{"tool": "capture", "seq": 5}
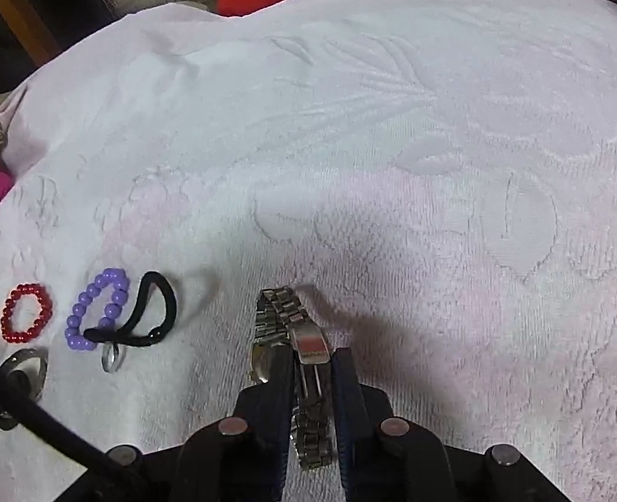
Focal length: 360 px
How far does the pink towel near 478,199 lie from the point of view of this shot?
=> 15.9 cm.
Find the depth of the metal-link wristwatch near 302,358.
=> 10.9 cm.
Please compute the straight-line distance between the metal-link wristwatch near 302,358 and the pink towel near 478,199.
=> 11.4 cm.
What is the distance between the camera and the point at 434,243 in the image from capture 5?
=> 15.5 cm.
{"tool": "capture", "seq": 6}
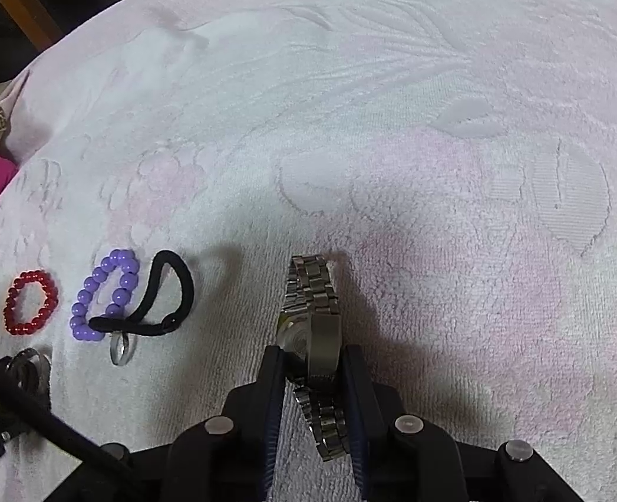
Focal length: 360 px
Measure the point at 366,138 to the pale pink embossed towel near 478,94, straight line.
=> 6.8 cm.
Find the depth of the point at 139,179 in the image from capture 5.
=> 25.7 cm.
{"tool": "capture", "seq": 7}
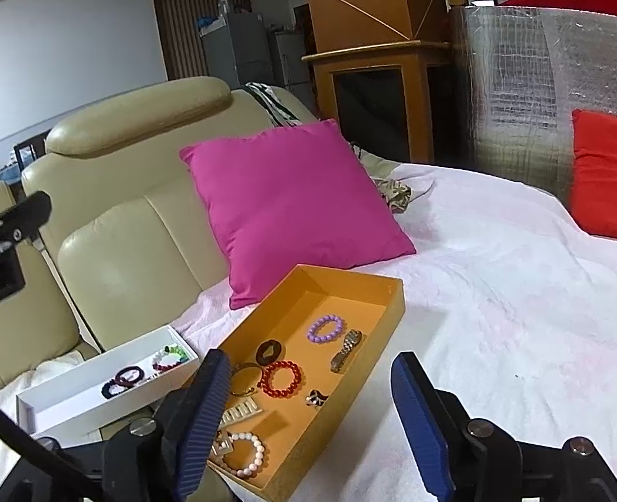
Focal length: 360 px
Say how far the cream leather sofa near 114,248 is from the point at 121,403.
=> 33.5 cm.
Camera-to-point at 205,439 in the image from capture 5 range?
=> 6.9 cm.
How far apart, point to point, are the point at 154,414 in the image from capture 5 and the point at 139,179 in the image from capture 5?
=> 18.1 cm.
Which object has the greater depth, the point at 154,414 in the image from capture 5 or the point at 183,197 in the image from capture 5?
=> The point at 183,197 in the image from capture 5.
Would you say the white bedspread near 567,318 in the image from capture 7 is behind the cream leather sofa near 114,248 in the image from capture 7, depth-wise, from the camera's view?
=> No.
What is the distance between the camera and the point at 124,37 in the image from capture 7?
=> 333.0 cm.
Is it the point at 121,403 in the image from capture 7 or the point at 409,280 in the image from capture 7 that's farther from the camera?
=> The point at 409,280 in the image from capture 7.
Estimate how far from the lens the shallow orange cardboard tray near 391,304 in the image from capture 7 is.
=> 50.4 cm.
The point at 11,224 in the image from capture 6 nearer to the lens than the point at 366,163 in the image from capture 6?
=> No.
